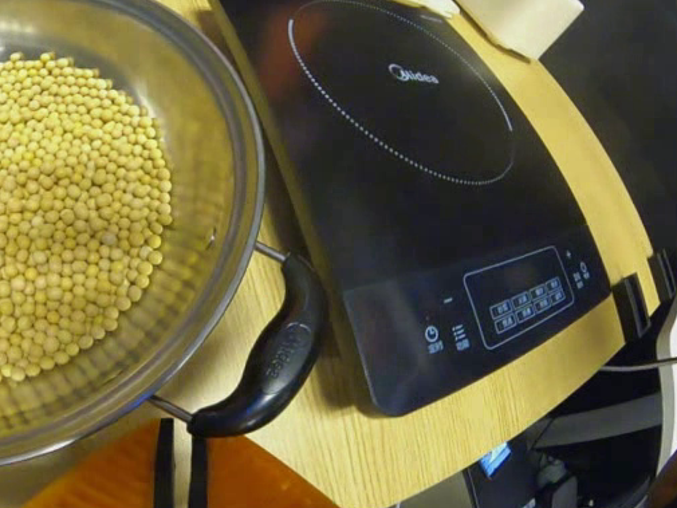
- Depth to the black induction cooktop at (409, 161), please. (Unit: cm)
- 25.0cm
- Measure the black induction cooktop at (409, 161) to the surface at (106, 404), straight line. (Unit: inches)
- 8.4in
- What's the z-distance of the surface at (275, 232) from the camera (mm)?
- 239mm
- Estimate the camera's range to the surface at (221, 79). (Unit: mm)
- 173mm
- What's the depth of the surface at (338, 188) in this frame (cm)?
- 21.5cm
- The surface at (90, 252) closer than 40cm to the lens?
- yep
